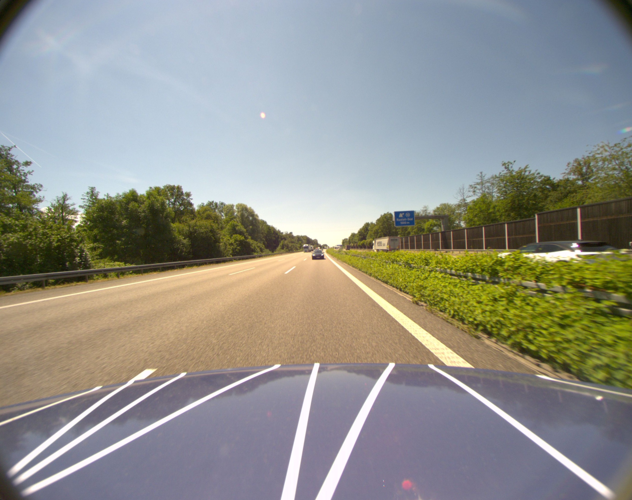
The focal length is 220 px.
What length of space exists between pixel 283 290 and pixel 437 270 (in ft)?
19.1

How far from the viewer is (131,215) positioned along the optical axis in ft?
69.3

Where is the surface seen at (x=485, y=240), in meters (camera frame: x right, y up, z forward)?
(24.85, 1.77, 32.84)

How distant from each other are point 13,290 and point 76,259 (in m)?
4.07

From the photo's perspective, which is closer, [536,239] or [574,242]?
[574,242]

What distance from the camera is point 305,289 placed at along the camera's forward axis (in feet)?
30.7

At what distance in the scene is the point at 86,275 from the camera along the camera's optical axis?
12.7 metres

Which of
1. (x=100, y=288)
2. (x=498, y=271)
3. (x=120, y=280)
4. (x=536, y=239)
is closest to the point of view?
(x=498, y=271)

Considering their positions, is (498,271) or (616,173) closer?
(498,271)

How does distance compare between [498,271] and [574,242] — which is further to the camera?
[574,242]

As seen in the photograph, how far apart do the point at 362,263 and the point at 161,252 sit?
2133 centimetres

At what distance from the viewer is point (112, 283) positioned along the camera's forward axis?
13281 mm

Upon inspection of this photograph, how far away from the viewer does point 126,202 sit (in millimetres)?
21698

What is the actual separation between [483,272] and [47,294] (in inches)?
673

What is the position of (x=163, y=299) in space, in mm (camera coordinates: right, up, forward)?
(-5584, -1705, 8076)

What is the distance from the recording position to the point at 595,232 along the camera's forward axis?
19.6m

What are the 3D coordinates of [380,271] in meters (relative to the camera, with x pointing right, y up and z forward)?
(3.17, -0.96, 11.15)

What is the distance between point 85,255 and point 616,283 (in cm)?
2334

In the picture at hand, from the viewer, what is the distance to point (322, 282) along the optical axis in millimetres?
10974

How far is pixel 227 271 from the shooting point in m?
18.7

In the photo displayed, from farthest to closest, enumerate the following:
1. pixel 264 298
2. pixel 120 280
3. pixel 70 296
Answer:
pixel 120 280 → pixel 70 296 → pixel 264 298

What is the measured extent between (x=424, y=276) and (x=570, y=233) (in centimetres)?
2471

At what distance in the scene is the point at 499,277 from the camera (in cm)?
513
